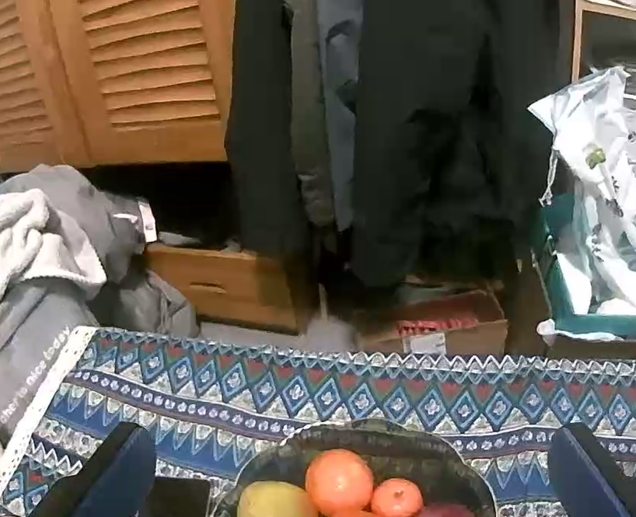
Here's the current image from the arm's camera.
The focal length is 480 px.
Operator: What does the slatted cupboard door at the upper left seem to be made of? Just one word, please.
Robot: Wood
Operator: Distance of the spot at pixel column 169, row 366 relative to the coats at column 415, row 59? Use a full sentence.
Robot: The real-world distance between the coats at column 415, row 59 and the spot at pixel column 169, row 366 is approximately 45.9 cm.
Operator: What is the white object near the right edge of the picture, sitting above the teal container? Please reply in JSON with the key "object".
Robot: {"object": "plastic bag"}
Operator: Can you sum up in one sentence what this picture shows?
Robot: A bowl of fruit sits on a blue patterned cloth between two dark gripper fingers, with dark clothes hanging behind it, a louvered cupboard at the upper left and a white plastic bag at the right.
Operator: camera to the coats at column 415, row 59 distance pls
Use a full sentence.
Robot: Along the camera's viewing axis, the coats at column 415, row 59 is 51.8 cm out.
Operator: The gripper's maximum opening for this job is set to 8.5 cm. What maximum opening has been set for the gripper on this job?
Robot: 8.5 cm
